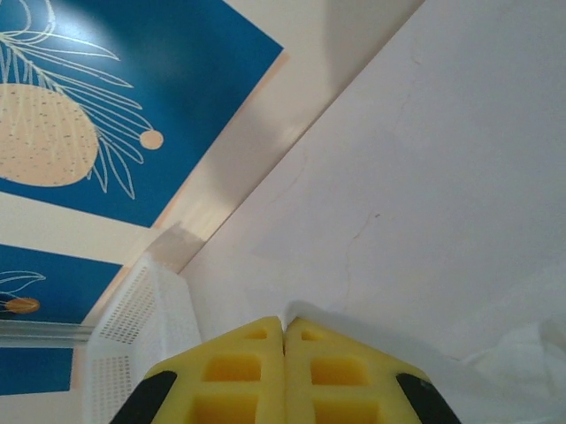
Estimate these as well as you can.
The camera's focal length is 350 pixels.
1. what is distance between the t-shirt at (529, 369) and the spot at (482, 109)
0.269 meters
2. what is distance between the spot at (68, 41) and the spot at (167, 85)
0.122 meters
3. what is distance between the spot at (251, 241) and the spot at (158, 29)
0.361 meters
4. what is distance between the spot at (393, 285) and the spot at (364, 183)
0.147 meters
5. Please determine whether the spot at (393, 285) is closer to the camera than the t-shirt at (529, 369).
No
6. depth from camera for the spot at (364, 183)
0.481 meters
